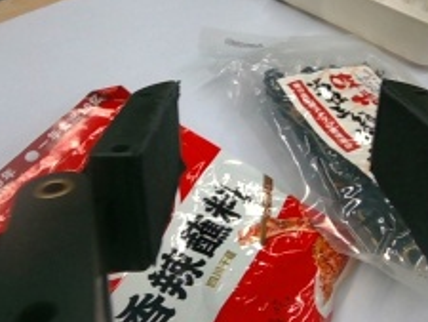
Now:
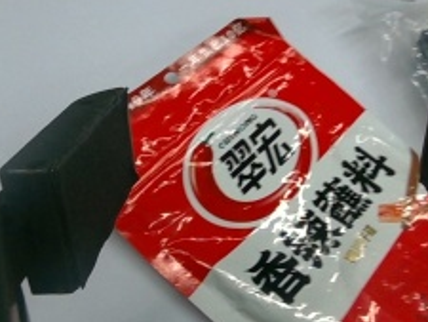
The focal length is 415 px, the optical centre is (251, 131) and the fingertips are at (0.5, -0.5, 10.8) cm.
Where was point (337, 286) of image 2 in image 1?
[199, 312]
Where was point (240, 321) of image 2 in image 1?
out of view
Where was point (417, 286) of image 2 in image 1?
[269, 295]
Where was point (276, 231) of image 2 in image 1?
[145, 274]
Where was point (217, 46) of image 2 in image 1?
[75, 119]
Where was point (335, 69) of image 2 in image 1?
[194, 118]
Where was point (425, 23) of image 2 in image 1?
[266, 64]
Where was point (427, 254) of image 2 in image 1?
[279, 264]
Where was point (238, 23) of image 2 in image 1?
[94, 95]
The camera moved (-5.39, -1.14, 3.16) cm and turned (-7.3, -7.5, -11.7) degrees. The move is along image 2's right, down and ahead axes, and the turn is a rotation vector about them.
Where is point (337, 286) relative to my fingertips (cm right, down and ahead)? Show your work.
In image 1: (199, 312)
Lens distortion: small
Without the rotation = (199, 312) rotated by (7.3, 7.5, 11.7) degrees = (226, 243)
Disparity in x = 226 - 337 = -111 px
Pixels from centre = 226 - 251 = -25 px
Depth = (focal length × move right - pixels from centre × move ahead) / disparity = (415 × (-5.39) - (-25) × 3.16) / (-111) = (-2236.85 - (-79)) / (-111) = -2157.85 / (-111) = 19.4 cm
Right of the camera = (x - centre x) × depth / focal length = (337 - 251) × 19.4 / 415 = 4.0 cm
Down from the camera = (y - centre y) × depth / focal length = (286 - 131) × 19.4 / 415 = 7.2 cm
Offset = (right, down, depth) - fingertips = (4.0, 7.2, 19.4) - (0.5, -0.5, 10.8) = (3.5, 7.7, 8.6) cm
Between the fingers? no
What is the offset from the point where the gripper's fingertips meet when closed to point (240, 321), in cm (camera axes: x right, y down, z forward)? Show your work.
In image 1: out of view, so can't triangulate
Estimated depth ≈ 18.3 cm
Right of the camera = (x - centre x) × depth / focal length = (240 - 251) × 18.3 / 415 = -0.5 cm
Down from the camera = (y - centre y) × depth / focal length = (321 - 131) × 18.3 / 415 = 8.4 cm
Offset = (right, down, depth) - fingertips = (-0.5, 8.4, 18.3) - (0.5, -0.5, 10.8) = (-1.0, 8.9, 7.5) cm
Between the fingers? no
